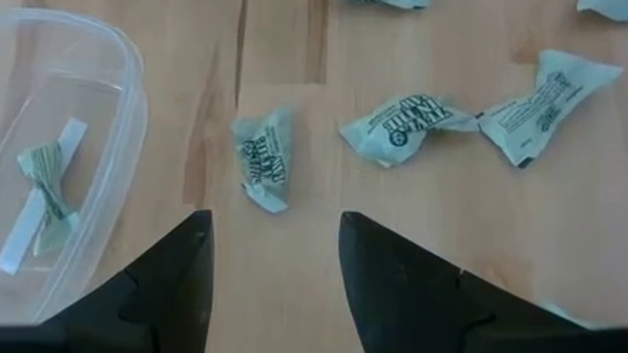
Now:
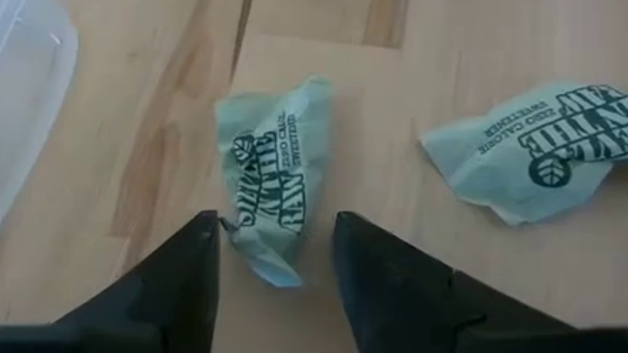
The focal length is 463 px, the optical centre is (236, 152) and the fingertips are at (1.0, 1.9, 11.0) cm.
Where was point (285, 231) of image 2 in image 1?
[276, 184]
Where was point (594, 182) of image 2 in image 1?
[419, 141]
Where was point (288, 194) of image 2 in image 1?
[275, 166]
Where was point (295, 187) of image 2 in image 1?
[278, 162]
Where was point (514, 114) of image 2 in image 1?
[381, 113]
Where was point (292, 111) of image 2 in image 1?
[272, 124]
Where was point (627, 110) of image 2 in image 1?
[429, 105]
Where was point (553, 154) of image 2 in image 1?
[398, 130]
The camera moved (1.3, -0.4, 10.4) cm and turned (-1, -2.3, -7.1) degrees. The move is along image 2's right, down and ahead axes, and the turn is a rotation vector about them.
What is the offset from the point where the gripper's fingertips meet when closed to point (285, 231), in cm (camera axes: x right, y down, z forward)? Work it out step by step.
In image 1: (276, 184)
Lens distortion: small
Corrected for the turn = (276, 184) rotated by (1, 2.3, 7.1) degrees = (291, 182)
Parallax in y = 182 − 231 = -49 px
Pixels from centre = 182 − 152 = 30 px
Depth = (focal length × move down − pixels from centre × move ahead) ÷ parallax = (463 × (-0.4) − 30 × 10.4) ÷ (-49) = (-185.2 − 312) ÷ (-49) = -497.2 ÷ (-49) = 10.1 cm
Right of the camera = (x − centre x) × depth ÷ focal length = (285 − 236) × 10.1 ÷ 463 = 1.1 cm
Down from the camera = (y − centre y) × depth ÷ focal length = (231 − 152) × 10.1 ÷ 463 = 1.7 cm
Offset = (right, down, depth) − fingertips = (1.1, 1.7, 10.1) − (1.0, 1.9, 11.0) = (0.1, -0.2, -0.9) cm
Between the fingers? yes
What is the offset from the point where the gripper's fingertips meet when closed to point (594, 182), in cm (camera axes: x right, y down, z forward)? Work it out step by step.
In image 1: (419, 141)
Lens distortion: small
Corrected for the turn = (419, 141) rotated by (1, 2.3, 7.1) degrees = (441, 157)
Parallax in x = 441 − 594 = -153 px
Pixels from centre = 441 − 236 = 205 px
Depth = (focal length × move right − pixels from centre × move ahead) ÷ parallax = (463 × 1.3 − 205 × 10.4) ÷ (-153) = (601.9 − 2132) ÷ (-153) = -1530.1 ÷ (-153) = 10.0 cm
Right of the camera = (x − centre x) × depth ÷ focal length = (594 − 236) × 10.0 ÷ 463 = 7.7 cm
Down from the camera = (y − centre y) × depth ÷ focal length = (182 − 152) × 10.0 ÷ 463 = 0.6 cm
Offset = (right, down, depth) − fingertips = (7.7, 0.6, 10.0) − (1.0, 1.9, 11.0) = (6.7, -1.3, -1.0) cm
Between the fingers? no
